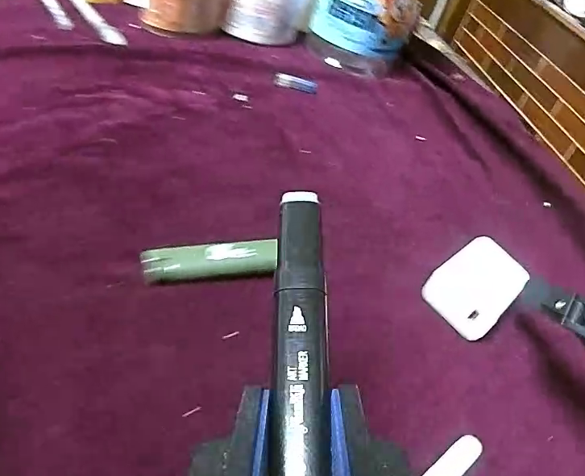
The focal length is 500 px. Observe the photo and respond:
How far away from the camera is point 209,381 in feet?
0.727

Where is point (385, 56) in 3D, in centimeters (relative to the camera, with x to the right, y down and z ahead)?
(9.7, -19.2, 49.1)

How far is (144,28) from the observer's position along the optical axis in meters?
0.457

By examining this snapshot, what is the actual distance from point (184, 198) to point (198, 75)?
0.164 m

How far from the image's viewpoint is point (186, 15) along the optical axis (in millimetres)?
440

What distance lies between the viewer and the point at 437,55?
23.71 inches

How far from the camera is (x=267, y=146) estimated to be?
0.364 metres

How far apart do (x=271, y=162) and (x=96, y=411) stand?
215mm

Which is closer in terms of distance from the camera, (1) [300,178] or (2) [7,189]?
(2) [7,189]

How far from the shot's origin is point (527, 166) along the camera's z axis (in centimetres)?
44.8

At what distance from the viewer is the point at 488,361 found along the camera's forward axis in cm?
27.7

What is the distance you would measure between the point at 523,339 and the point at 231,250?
198mm

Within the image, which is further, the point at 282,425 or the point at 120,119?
the point at 120,119

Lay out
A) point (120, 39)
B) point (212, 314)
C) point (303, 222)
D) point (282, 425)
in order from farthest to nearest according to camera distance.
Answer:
point (120, 39) > point (212, 314) > point (303, 222) > point (282, 425)

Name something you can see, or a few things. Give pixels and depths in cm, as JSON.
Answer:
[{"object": "maroon cloth", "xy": [99, 152], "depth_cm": 31.2}]

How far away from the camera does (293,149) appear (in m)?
0.370

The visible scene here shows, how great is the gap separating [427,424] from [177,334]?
0.443 ft

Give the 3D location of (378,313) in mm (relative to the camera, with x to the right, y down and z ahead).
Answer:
(49, 43, 280)
